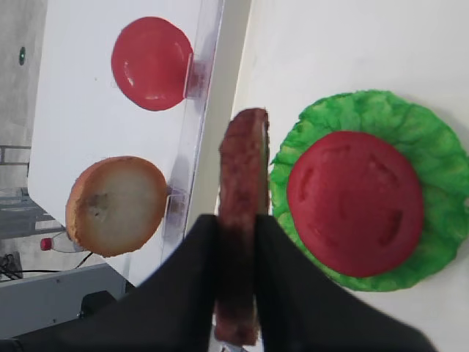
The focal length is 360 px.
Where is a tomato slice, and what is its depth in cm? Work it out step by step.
Pixel: (354, 191)
Edges: (335, 132), (378, 273)
Size in the image = √((378 − 335)² + (273 − 132)²) = 147 px
Actual size ≈ 8.2 cm
Depth = focal length × actual size ÷ size in the image = 360 × 8.2 ÷ 147 = 20.1 cm
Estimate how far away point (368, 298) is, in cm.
22.5
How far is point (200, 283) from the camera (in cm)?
7.8
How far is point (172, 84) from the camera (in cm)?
31.9
